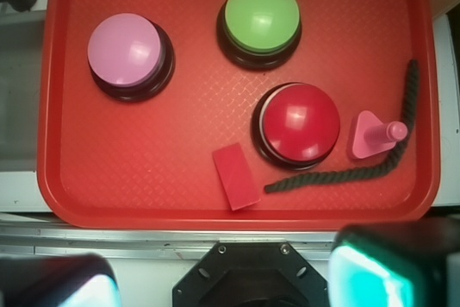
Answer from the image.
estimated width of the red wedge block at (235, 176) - 3.1 centimeters.
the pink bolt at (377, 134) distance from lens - 26.9 centimeters.
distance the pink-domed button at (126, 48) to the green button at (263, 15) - 13.0 centimeters.
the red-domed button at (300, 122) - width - 7.3 centimeters.
